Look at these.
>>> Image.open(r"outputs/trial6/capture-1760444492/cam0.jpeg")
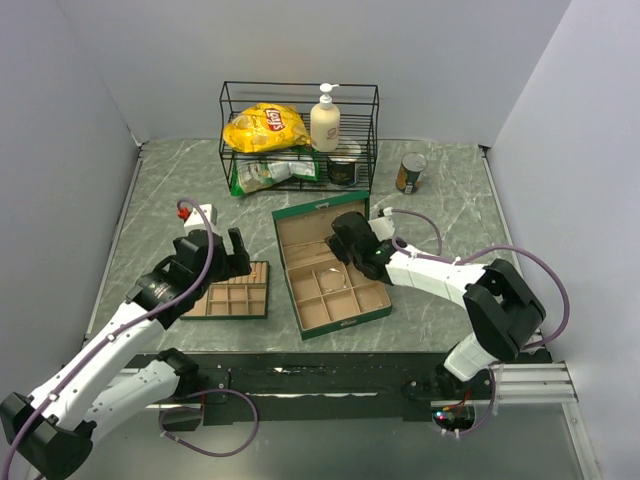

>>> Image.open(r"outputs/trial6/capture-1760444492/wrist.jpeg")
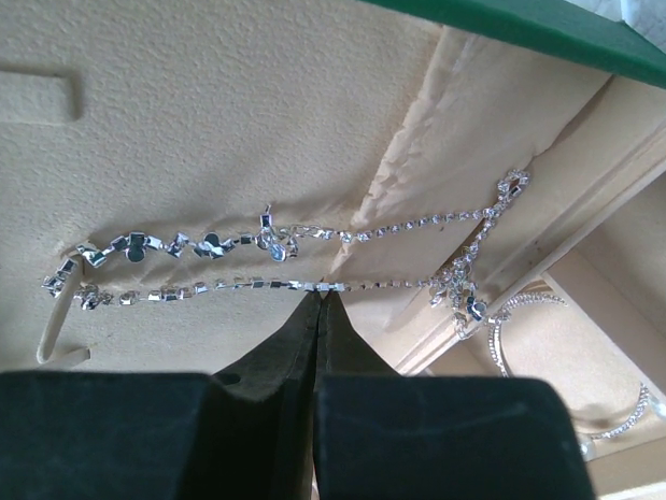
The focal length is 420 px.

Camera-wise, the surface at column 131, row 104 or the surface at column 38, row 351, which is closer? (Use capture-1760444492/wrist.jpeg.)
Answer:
The surface at column 131, row 104.
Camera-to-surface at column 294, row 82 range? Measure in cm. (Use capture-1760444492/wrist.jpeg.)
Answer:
7.7 centimetres.
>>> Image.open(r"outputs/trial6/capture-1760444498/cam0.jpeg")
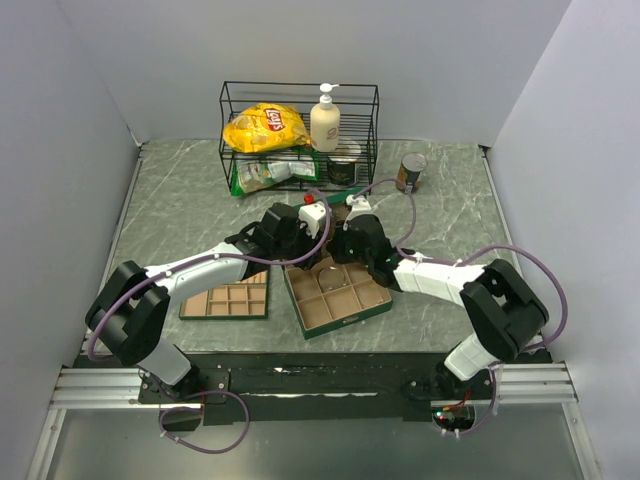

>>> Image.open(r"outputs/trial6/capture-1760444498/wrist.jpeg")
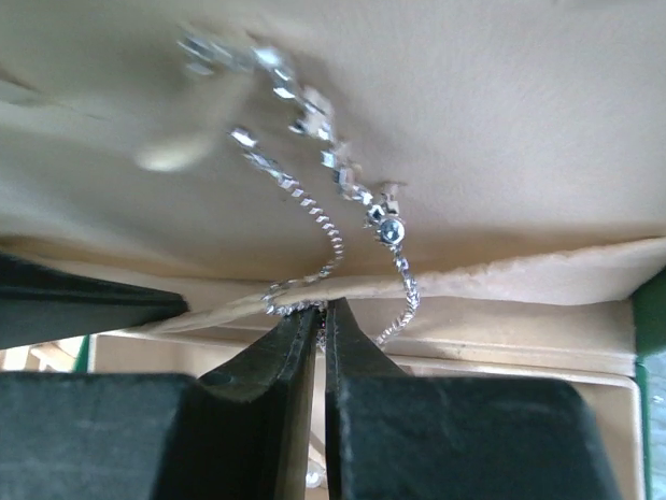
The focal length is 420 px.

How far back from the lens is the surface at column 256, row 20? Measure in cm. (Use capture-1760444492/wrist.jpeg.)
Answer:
6.5 centimetres.
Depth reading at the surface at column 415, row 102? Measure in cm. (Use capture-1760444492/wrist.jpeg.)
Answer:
9.0 centimetres.
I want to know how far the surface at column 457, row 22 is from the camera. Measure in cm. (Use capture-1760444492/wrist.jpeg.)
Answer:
6.1 centimetres.
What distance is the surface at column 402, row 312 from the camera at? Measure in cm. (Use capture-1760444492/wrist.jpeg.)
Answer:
17.7 centimetres.
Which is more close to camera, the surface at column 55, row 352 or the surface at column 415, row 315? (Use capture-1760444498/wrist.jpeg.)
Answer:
The surface at column 415, row 315.
